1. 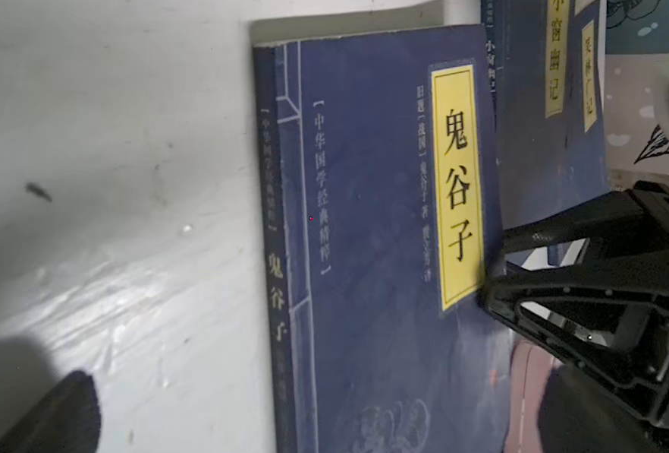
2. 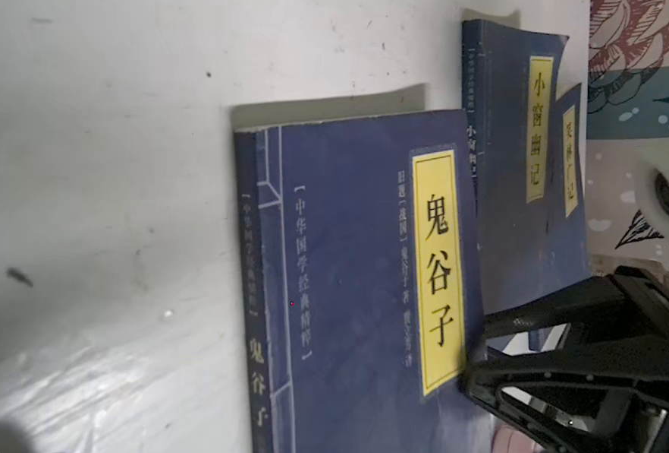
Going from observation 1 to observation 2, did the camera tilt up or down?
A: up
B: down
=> A
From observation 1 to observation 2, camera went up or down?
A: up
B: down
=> A
